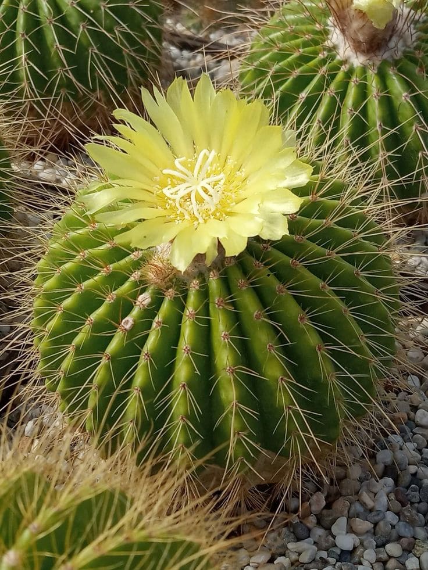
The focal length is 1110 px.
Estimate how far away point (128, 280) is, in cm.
41.0
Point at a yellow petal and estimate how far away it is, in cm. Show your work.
Location: (115, 196)
Opposite edges: (82, 201), (153, 194)
Apparent size = √((153 - 82)² + (201 - 194)²) = 71 px
Actual size ≈ 2.6 cm
Distance = focal length × actual size / apparent size = 1110 × 2.6 / 71 = 40.6 cm
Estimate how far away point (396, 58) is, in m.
0.531
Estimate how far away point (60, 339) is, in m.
0.420
